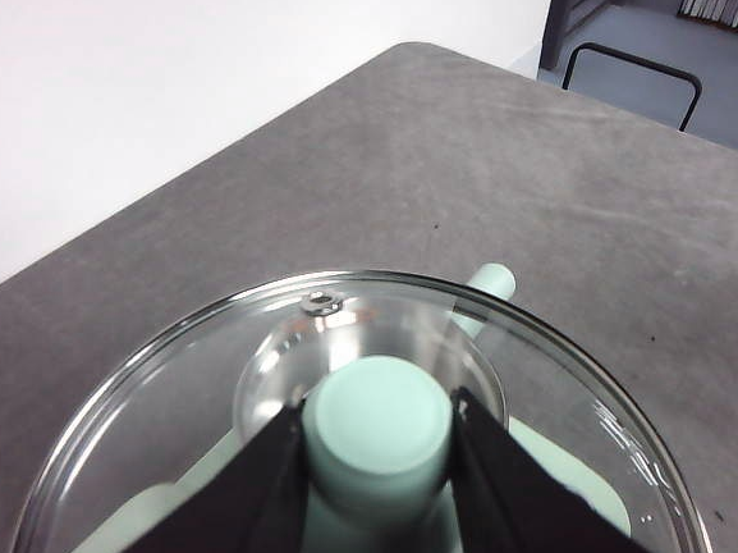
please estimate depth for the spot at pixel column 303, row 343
The spot at pixel column 303, row 343 lies at roughly 17.7 centimeters from the camera.

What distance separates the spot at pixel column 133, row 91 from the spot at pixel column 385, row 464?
The segment joining the spot at pixel column 133, row 91 and the spot at pixel column 385, row 464 has a length of 58.9 centimeters.

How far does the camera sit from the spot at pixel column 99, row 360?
The spot at pixel column 99, row 360 lies at roughly 51.0 centimeters from the camera.

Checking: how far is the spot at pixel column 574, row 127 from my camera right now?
The spot at pixel column 574, row 127 sits 78.2 centimeters from the camera.

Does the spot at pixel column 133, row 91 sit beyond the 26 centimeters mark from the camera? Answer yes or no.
yes

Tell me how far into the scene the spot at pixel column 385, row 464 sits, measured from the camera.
The estimated depth of the spot at pixel column 385, row 464 from the camera is 10.1 centimeters.

